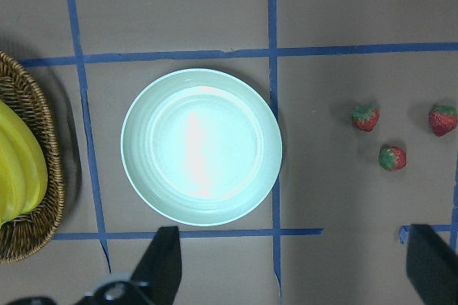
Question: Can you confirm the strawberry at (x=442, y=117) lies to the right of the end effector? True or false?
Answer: True.

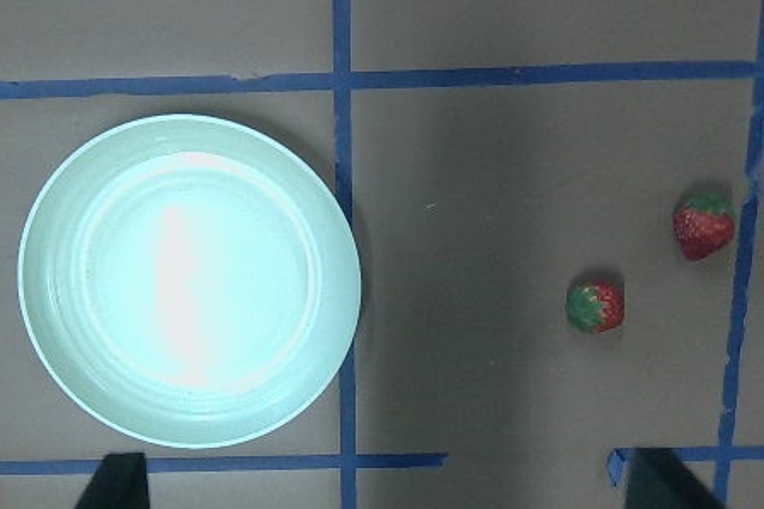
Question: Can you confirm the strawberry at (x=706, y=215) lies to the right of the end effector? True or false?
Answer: True.

